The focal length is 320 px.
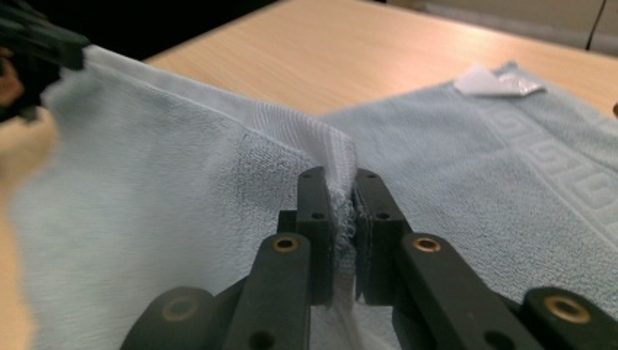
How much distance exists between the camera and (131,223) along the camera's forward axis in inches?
9.93

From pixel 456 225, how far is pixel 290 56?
32.3 centimetres

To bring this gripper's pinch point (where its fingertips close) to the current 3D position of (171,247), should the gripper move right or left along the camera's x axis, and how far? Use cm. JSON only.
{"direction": "left", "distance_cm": 10.9}

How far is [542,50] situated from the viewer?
14.29 inches

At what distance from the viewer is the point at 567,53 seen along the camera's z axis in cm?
35.2

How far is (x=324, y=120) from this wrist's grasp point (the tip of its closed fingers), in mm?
226

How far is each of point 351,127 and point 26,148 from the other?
385mm

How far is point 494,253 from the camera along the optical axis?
0.20 metres

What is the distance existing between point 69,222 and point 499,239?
1.108ft

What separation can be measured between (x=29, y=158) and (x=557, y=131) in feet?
1.77

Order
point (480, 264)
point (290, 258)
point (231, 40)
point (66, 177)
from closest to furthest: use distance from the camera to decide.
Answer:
point (290, 258), point (480, 264), point (66, 177), point (231, 40)

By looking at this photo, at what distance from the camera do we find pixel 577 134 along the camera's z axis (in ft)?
0.88

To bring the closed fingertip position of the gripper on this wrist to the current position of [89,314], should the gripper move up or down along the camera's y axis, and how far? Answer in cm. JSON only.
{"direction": "down", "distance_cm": 8.5}

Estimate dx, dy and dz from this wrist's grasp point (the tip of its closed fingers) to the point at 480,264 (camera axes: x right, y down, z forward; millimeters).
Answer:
(99, 50, 86)

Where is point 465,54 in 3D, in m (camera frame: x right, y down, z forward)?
(0.189, -0.144, 0.379)

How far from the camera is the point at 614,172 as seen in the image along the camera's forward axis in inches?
9.30

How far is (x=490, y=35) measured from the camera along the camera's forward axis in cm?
40.2

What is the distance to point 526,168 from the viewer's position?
0.25 meters

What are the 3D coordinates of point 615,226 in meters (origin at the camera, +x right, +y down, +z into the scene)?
(0.203, 0.034, 0.208)

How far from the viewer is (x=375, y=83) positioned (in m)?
0.36

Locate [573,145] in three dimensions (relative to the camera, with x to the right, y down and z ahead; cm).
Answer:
(21.9, -2.4, 25.9)

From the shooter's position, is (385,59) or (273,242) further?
(385,59)

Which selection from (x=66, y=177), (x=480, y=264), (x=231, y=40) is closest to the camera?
(x=480, y=264)

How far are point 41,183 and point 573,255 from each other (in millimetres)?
457

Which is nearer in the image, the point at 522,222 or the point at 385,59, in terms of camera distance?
the point at 522,222

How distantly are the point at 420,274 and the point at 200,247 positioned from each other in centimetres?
19.1

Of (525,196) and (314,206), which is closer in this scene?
(314,206)
